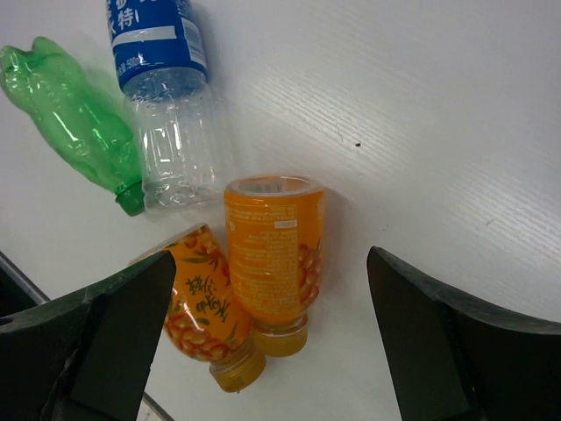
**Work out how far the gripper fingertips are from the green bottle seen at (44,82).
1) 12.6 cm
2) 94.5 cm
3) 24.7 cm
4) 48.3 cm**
3

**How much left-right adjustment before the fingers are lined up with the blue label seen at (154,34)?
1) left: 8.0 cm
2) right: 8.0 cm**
1

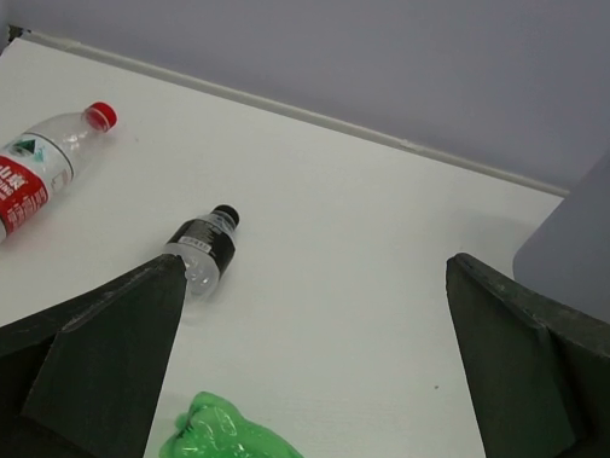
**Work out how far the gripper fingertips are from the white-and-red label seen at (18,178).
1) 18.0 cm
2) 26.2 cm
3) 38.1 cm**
3

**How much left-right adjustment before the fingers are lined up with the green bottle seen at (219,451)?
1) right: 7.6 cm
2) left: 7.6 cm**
2

